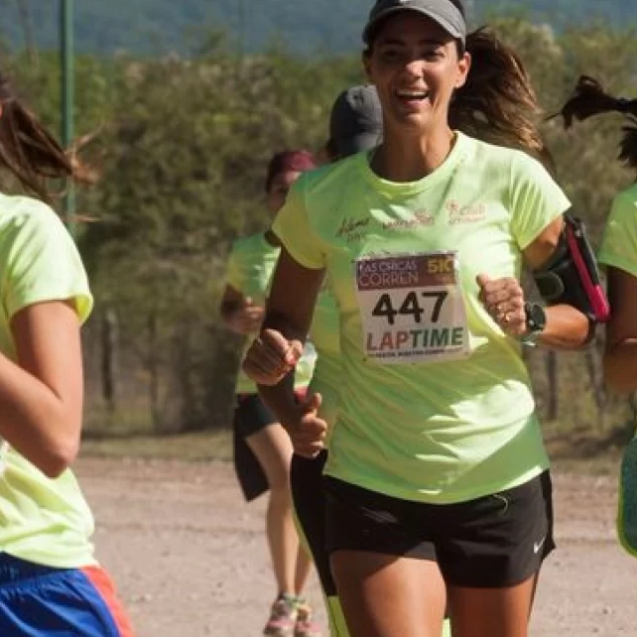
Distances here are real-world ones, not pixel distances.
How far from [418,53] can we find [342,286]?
0.57 m

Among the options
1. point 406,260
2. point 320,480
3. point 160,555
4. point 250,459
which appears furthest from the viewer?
point 160,555

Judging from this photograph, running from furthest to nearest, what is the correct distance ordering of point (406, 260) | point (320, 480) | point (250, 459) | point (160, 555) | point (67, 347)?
point (160, 555)
point (250, 459)
point (320, 480)
point (406, 260)
point (67, 347)

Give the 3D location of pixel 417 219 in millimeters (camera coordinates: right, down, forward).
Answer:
(224, -224, 10540)

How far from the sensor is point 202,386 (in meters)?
44.5

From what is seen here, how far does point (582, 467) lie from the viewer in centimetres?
3297

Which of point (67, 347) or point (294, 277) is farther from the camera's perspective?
point (294, 277)

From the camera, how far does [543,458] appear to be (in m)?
10.7

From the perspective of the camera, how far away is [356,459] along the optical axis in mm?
10617

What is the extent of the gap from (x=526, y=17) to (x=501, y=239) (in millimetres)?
37613

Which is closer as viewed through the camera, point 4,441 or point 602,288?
point 4,441

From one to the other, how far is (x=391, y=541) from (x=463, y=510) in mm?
180

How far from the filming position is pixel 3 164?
8897mm

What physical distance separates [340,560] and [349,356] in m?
0.53

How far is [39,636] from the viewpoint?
817 centimetres

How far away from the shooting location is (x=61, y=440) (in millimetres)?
7709

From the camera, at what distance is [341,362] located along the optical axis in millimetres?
11758

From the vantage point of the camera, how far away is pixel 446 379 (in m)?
10.4

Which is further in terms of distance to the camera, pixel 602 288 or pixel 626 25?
pixel 626 25

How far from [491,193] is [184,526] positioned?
1763cm

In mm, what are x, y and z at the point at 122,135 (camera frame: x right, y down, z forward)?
(-2258, -2110, 53562)

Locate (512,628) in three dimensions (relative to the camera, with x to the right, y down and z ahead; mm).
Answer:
(438, 699, 10484)

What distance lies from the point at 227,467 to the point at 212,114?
18416mm
